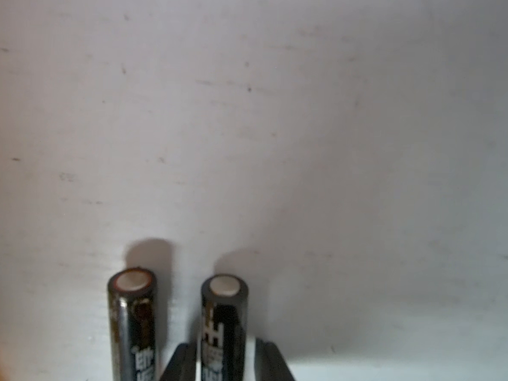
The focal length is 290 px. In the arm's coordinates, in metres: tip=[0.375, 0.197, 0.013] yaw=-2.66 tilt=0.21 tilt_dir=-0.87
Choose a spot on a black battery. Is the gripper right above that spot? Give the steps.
Black battery: pixel (222, 339)
Going straight down, the gripper lands at: (222, 358)
Offset right in the picture ≈ 0.000 m
Offset up in the picture ≈ 0.017 m
Picture right, in the arm's axes = (cos(yaw), sin(yaw)) = (cos(-2.66), sin(-2.66)) = (-0.886, -0.463)
Picture up, in the arm's axes = (-sin(yaw), cos(yaw)) = (0.463, -0.886)
Move = offset right × picture right + offset up × picture up = 0.000 × (-0.886, -0.463) + 0.017 × (0.463, -0.886) = (0.008, -0.015) m
Target = tip + move = (0.375, 0.197) + (0.008, -0.015) = (0.383, 0.182) m
Length of the move = √(0.008² + (-0.015)²) = 0.017 m
Lined up (within 0.02 m)? 0.017 < 0.02, so yes
